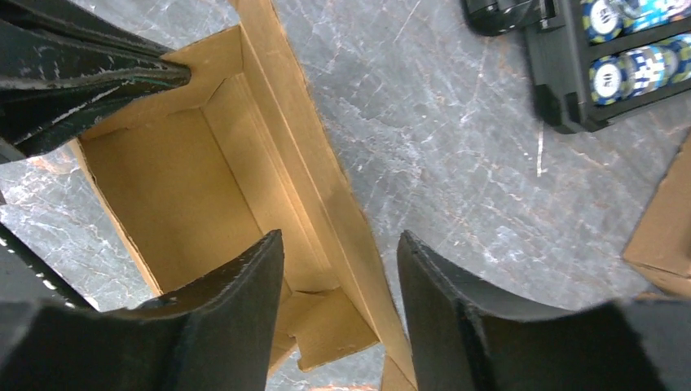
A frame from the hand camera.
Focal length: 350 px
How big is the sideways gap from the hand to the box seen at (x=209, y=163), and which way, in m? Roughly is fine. Probably 0.10 m left.
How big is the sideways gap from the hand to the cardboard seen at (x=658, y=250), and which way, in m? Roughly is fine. Probably 0.33 m right.
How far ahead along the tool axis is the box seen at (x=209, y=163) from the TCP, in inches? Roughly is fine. 4 in along the approach axis.
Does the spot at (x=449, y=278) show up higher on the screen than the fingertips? No.
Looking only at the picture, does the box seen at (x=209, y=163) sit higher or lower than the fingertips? In the picture, the box seen at (x=209, y=163) appears higher than the fingertips.
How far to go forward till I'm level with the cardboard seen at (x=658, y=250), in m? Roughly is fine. Looks like 0.10 m.
